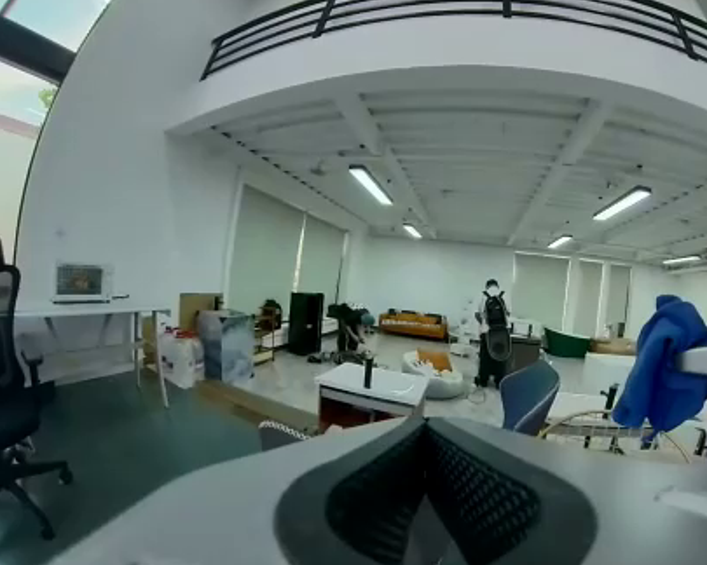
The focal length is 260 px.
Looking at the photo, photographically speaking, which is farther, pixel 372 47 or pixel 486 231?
pixel 486 231

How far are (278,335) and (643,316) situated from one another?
720.5 cm

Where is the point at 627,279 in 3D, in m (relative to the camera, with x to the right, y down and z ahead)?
(5.441, -0.109, 3.555)

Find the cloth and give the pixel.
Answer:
(662,365)

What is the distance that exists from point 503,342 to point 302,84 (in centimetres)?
329.1

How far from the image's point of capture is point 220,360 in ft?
9.69

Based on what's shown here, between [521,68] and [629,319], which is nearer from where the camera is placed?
[521,68]

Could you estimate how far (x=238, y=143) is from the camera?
310.9cm

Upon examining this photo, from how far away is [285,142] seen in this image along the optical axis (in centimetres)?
307.8

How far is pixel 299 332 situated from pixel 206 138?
10.170 feet

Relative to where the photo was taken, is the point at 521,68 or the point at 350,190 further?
the point at 350,190

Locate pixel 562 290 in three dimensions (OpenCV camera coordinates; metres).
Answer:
(4.072, 0.130, 4.155)

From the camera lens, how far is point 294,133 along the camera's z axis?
2849mm

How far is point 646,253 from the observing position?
330.0 centimetres

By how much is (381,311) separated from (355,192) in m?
2.48

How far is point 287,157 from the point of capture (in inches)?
139.05

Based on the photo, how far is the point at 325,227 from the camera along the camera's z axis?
5.36m

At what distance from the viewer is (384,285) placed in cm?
555.3
